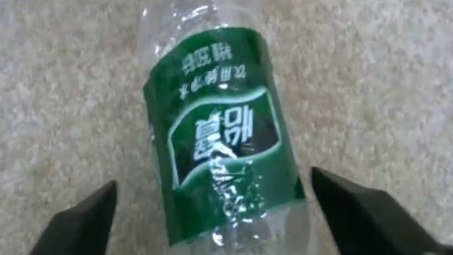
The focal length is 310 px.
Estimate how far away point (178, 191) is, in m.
0.125
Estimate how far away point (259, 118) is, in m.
0.121
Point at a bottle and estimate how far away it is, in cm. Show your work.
Location: (244, 157)
Opposite edges: (161, 184), (294, 161)
Size in pixels = √((294 − 161)² + (184 − 161)²) = 135 px
True size ≈ 5.6 cm
Distance = focal length × true size ÷ size in pixels = 310 × 5.6 ÷ 135 = 12.9 cm
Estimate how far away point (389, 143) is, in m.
0.181
